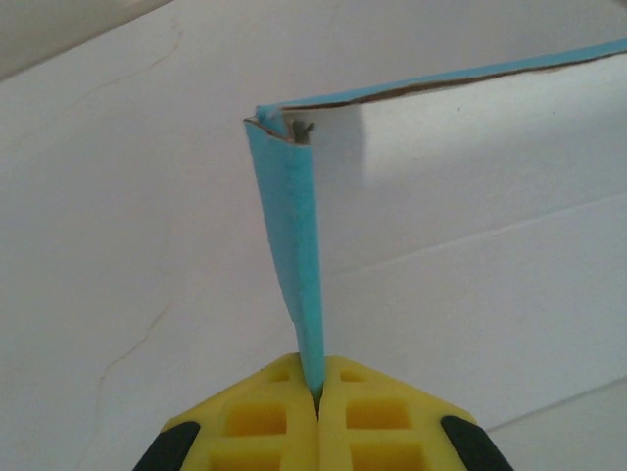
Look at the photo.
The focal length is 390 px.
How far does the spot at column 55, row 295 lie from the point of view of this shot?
I'd say 28.8 cm.
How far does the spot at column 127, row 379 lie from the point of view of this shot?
I'd say 27.0 cm.
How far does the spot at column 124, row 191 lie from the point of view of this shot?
I'd say 32.7 cm.
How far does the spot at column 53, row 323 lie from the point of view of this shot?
I'd say 28.0 cm.
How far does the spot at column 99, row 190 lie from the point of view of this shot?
I'd say 32.6 cm.
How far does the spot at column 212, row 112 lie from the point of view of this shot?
I'd say 36.8 cm.
